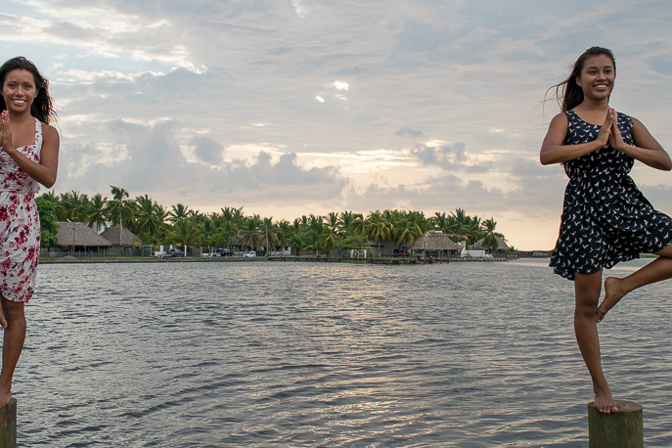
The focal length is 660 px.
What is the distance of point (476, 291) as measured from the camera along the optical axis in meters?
46.1

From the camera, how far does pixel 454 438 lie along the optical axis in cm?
877

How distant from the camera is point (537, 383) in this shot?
12638 mm

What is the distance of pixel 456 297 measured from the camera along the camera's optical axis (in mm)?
38498

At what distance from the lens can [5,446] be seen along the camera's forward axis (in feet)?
11.8

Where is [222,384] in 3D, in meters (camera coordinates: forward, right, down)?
(11.98, -2.05, 2.92)

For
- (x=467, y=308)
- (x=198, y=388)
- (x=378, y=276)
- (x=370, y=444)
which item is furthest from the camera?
(x=378, y=276)

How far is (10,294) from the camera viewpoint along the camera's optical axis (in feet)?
12.4

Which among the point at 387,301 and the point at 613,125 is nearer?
the point at 613,125

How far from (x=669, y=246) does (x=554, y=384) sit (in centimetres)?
972

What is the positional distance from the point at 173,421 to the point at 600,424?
7107 mm

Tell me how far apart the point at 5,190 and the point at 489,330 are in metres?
19.9

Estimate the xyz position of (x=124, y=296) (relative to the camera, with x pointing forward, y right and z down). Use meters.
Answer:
(33.59, -10.75, 3.72)

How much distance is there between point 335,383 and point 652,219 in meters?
9.31

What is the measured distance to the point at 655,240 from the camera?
11.8 feet

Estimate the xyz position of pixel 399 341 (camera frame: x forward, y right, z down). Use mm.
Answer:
(18731, 1803, 3342)

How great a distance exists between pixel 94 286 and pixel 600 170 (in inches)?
1684

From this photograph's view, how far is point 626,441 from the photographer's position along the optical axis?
361cm

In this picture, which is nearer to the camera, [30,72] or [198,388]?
[30,72]

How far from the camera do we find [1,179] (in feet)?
12.5

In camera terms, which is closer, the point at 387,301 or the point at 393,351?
the point at 393,351

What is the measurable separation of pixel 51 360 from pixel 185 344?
354cm

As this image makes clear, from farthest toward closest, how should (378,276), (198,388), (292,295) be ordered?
(378,276), (292,295), (198,388)
